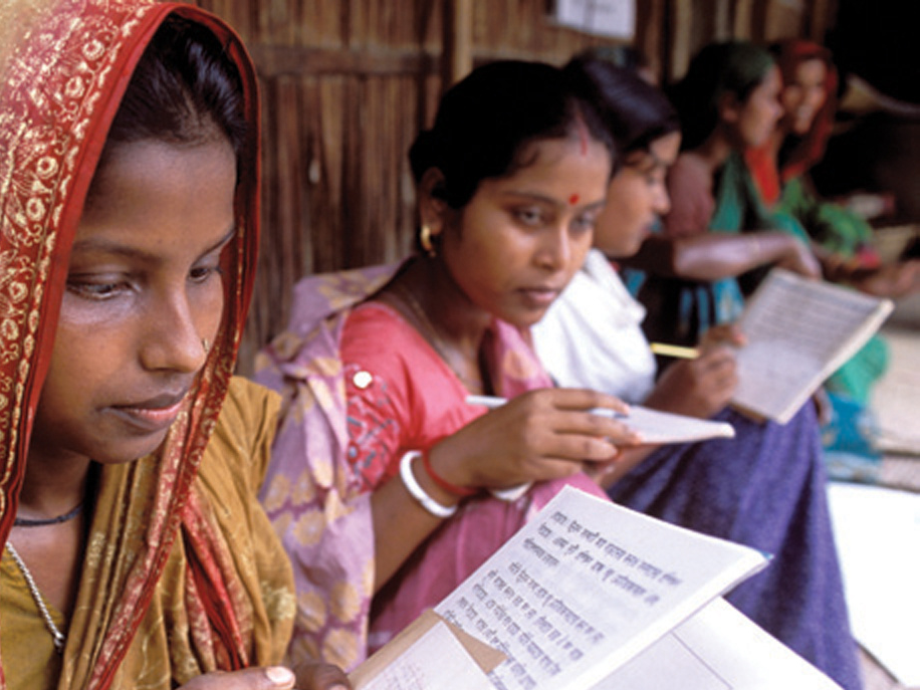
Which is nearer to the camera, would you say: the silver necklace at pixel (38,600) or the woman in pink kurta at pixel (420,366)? It looks like the silver necklace is nearer.
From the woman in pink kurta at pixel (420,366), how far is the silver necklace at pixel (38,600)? roughly 417 mm
